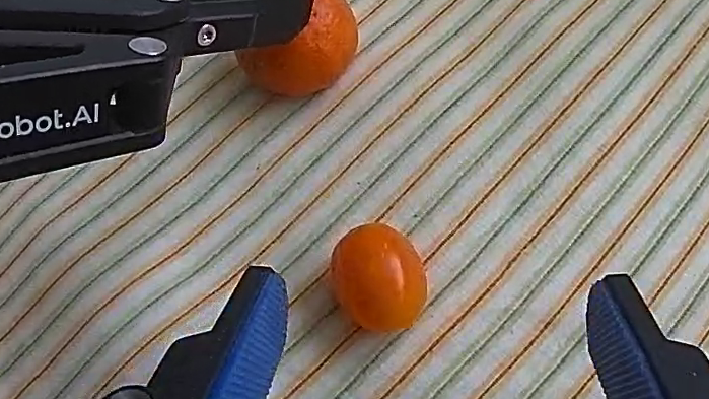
how wide would u say the small oval fruit is
Measure in millimetres. Answer in JSON. Answer: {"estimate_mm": 25}
